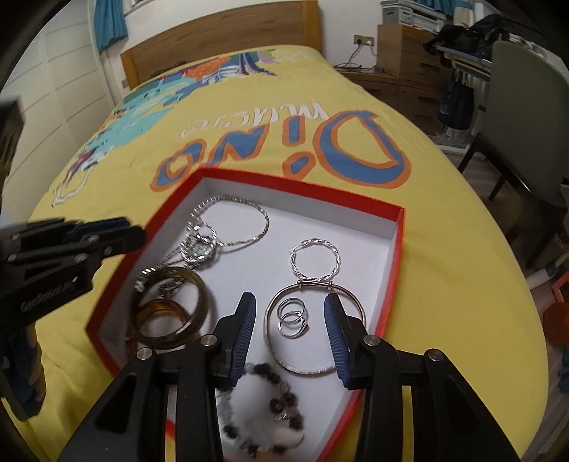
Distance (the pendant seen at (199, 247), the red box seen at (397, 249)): 0.162 meters.
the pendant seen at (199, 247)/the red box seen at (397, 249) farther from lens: The pendant.
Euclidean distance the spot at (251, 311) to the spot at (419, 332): 0.117 meters.
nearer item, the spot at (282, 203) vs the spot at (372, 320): The spot at (372, 320).
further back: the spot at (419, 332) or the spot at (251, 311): The spot at (419, 332).
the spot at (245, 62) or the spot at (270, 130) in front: The spot at (270, 130).
